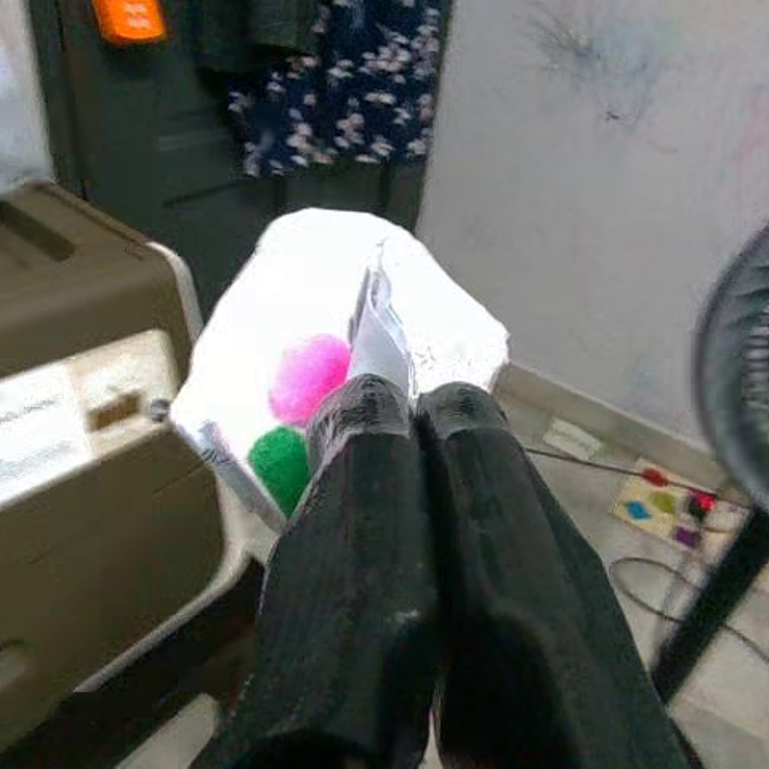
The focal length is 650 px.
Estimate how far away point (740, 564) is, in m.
0.578
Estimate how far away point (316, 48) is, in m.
0.917
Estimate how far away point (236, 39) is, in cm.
80.1
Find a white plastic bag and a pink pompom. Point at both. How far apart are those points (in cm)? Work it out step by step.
White plastic bag: at (337, 287), depth ≈ 13.7 cm
Pink pompom: at (313, 369), depth ≈ 12.9 cm
Offset across the image ≈ 1.8 cm
Depth offset = 13.7 - 12.9 = 0.8 cm
Distance = sqrt(offset across the image^2 + depth offset^2) = sqrt(1.8^2 + 0.8^2) = 2.0 cm
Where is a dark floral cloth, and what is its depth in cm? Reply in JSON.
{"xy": [354, 100], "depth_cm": 100.2}
